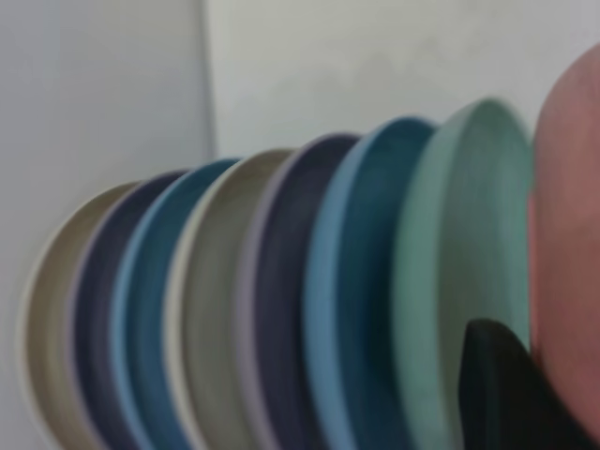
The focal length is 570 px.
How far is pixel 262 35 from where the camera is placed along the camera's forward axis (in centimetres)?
58.7

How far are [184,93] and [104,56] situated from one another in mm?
88

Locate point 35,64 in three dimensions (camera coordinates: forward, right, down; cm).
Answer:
(49.2, -23.0, -14.2)

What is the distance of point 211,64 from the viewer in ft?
2.098

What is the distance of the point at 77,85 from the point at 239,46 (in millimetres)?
175

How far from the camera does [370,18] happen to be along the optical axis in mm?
503

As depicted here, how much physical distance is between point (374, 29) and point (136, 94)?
237mm

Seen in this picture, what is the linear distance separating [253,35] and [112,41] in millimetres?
139

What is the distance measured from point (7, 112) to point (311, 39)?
27.3 centimetres

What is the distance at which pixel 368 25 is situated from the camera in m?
0.505

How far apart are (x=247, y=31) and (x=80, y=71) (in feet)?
0.577

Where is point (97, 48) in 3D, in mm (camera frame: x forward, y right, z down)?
(534, -192, -169)

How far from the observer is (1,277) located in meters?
0.469

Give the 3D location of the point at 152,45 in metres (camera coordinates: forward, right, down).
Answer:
(0.577, -0.154, -0.186)

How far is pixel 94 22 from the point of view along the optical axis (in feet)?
1.744

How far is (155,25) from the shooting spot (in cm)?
57.9

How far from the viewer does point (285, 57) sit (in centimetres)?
56.8

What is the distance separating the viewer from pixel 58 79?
0.506 metres
